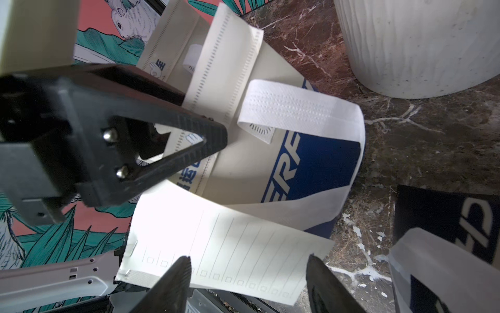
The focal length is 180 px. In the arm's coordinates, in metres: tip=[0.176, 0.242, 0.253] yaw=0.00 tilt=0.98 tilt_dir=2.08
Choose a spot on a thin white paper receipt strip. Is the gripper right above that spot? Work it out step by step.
Thin white paper receipt strip: at (249, 254)
Going straight down, the gripper lands at: (290, 251)
Gap right in the picture ≈ -0.025 m
Gap up in the picture ≈ -0.002 m
Picture right, in the arm's axes = (cos(yaw), sin(yaw)) = (cos(0.00), sin(0.00)) = (1.000, 0.000)
Picture up, in the arm's axes = (-sin(yaw), cos(yaw)) = (0.000, 1.000)
Move = gap right × picture right + gap up × picture up = -0.025 × (1.000, 0.000) + (-0.002) × (0.000, 1.000) = (-0.025, -0.002) m
Goal = tip + move = (0.176, 0.242) + (-0.025, -0.002) = (0.151, 0.240) m
Distance to move = √((-0.025)² + (-0.002)²) = 0.025 m
Lined up (within 0.02 m)? 0.025 ≥ 0.02, so no
